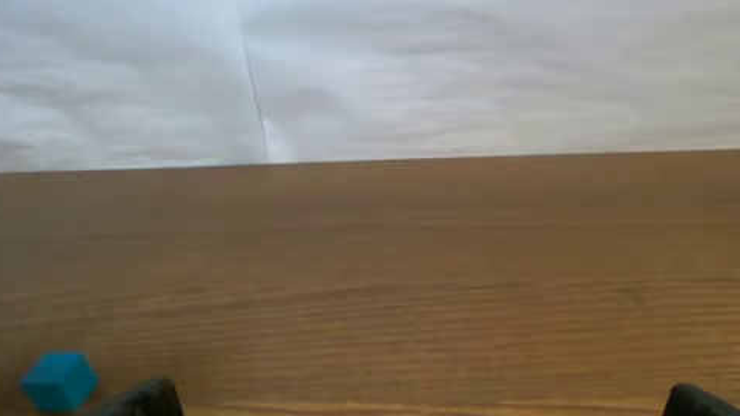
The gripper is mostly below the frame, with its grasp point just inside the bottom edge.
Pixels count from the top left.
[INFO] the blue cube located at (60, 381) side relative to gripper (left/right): left
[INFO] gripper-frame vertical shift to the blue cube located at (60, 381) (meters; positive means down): 0.142
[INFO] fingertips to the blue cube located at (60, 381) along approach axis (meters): 0.158
